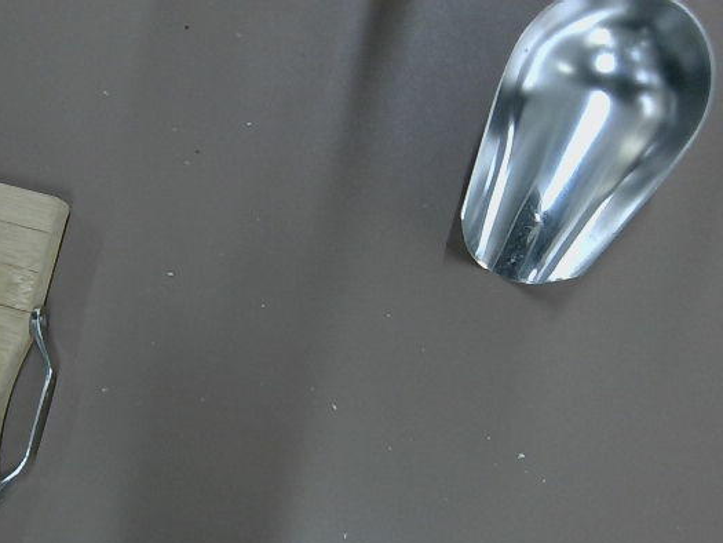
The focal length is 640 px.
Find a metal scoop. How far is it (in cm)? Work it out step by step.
Pixel: (602, 102)
Edges: (493, 107), (672, 166)
Size in pixels = √((672 − 493)² + (166 − 107)²) = 188 px
True size ≈ 9.4 cm
Distance = focal length × true size ÷ size in pixels = 640 × 9.4 ÷ 188 = 32.0 cm
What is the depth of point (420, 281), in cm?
35.0
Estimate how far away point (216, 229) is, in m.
0.359
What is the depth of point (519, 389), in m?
0.343
